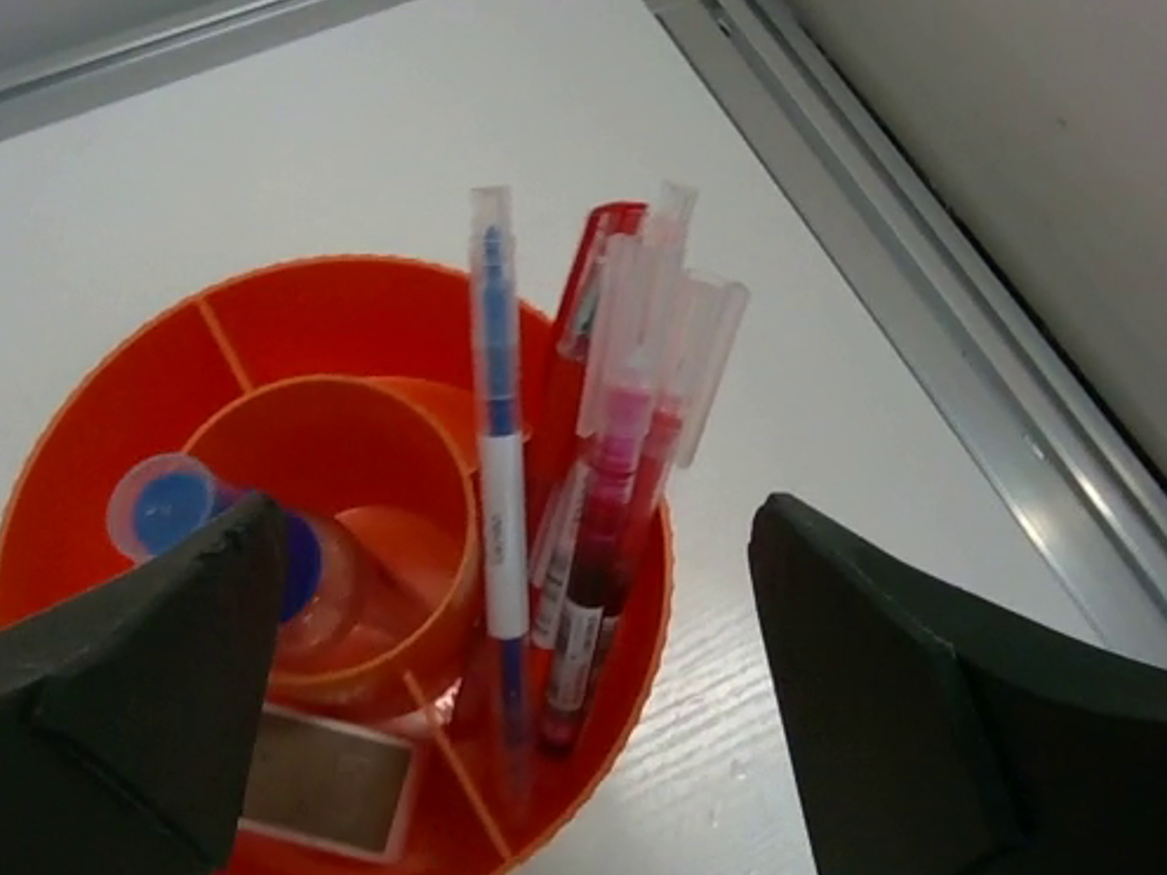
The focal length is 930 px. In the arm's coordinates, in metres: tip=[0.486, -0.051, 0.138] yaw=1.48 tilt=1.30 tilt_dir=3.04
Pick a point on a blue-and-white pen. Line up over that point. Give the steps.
Blue-and-white pen: pixel (502, 485)
Spot straight below the gripper: (518, 602)
Gap right in the image ≈ -0.004 m
Gap up in the image ≈ 0.022 m
Image right, in the arm's axes = (cos(yaw), sin(yaw)) = (cos(1.48), sin(1.48)) = (0.091, 0.996)
Image up, in the arm's axes = (-sin(yaw), cos(yaw)) = (-0.996, 0.091)
Move = gap right · image right + gap up · image up = -0.004 · (0.091, 0.996) + 0.022 · (-0.996, 0.091) = (-0.022, -0.002) m
New position = tip + move = (0.486, -0.051) + (-0.022, -0.002) = (0.464, -0.053) m
Length of the move = √((-0.022)² + (-0.002)²) = 0.022 m
Lined up to begin with (within 0.02 m)? 0.022 ≥ 0.02, so no
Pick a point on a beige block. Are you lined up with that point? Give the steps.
Beige block: pixel (323, 779)
Spot straight below the gripper: (518, 602)
Gap right in the image ≈ -0.045 m
Gap up in the image ≈ -0.034 m
Image right, in the arm's axes = (cos(yaw), sin(yaw)) = (cos(1.48), sin(1.48)) = (0.091, 0.996)
Image up, in the arm's axes = (-sin(yaw), cos(yaw)) = (-0.996, 0.091)
Move = gap right · image right + gap up · image up = -0.045 · (0.091, 0.996) + (-0.034) · (-0.996, 0.091) = (0.030, -0.048) m
New position = tip + move = (0.486, -0.051) + (0.030, -0.048) = (0.516, -0.099) m
Length of the move = √(0.030² + (-0.048)²) = 0.057 m
Lined up (within 0.02 m)? 0.057 ≥ 0.02, so no
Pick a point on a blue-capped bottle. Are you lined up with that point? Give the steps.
Blue-capped bottle: pixel (182, 509)
Spot straight below the gripper: (518, 602)
Gap right in the image ≈ -0.059 m
Gap up in the image ≈ 0.006 m
Image right, in the arm's axes = (cos(yaw), sin(yaw)) = (cos(1.48), sin(1.48)) = (0.091, 0.996)
Image up, in the arm's axes = (-sin(yaw), cos(yaw)) = (-0.996, 0.091)
Move = gap right · image right + gap up · image up = -0.059 · (0.091, 0.996) + 0.006 · (-0.996, 0.091) = (-0.011, -0.058) m
New position = tip + move = (0.486, -0.051) + (-0.011, -0.058) = (0.475, -0.109) m
Length of the move = √((-0.011)² + (-0.058)²) = 0.059 m
Lined up (within 0.02 m)? 0.059 ≥ 0.02, so no
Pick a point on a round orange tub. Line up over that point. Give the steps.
Round orange tub: pixel (121, 419)
Spot straight below the gripper: (518, 602)
Gap right in the image ≈ -0.097 m
Gap up in the image ≈ 0.045 m
Image right, in the arm's axes = (cos(yaw), sin(yaw)) = (cos(1.48), sin(1.48)) = (0.091, 0.996)
Image up, in the arm's axes = (-sin(yaw), cos(yaw)) = (-0.996, 0.091)
Move = gap right · image right + gap up · image up = -0.097 · (0.091, 0.996) + 0.045 · (-0.996, 0.091) = (-0.054, -0.093) m
New position = tip + move = (0.486, -0.051) + (-0.054, -0.093) = (0.432, -0.144) m
Length of the move = √((-0.054)² + (-0.093)²) = 0.108 m
Lined up to begin with (within 0.02 m)? 0.108 ≥ 0.02, so no
